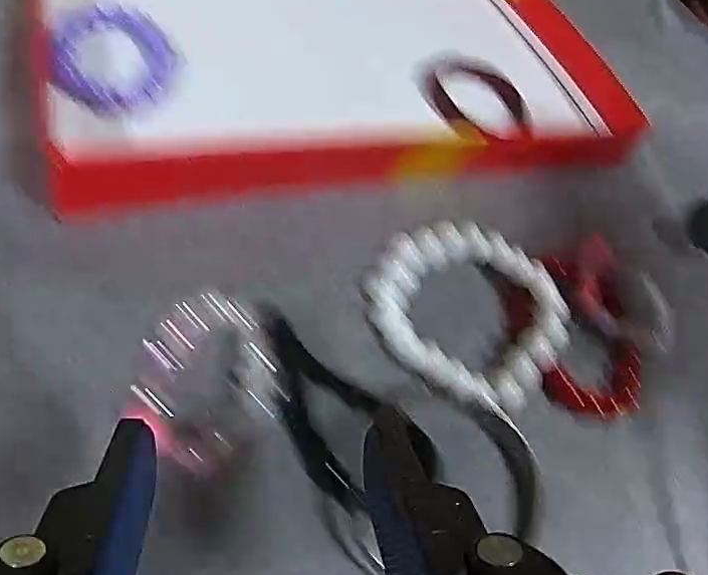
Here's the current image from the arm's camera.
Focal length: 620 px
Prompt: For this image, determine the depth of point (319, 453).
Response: 0.169 m.

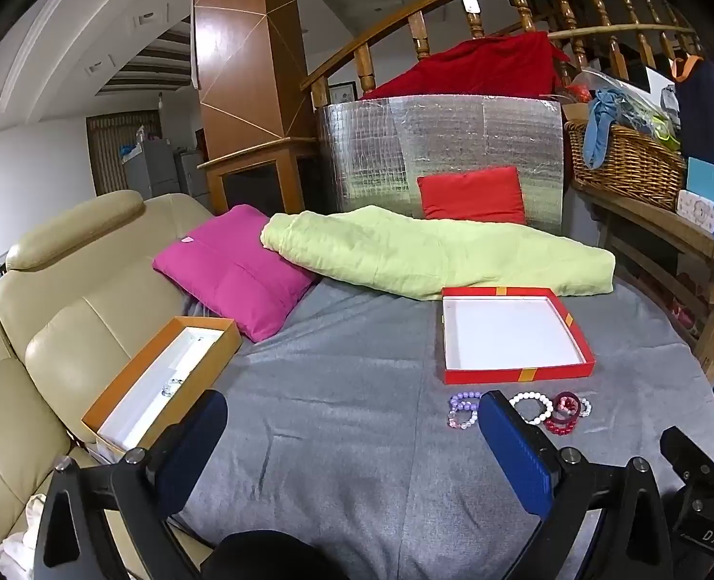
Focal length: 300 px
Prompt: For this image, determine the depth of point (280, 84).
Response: 0.909 m.

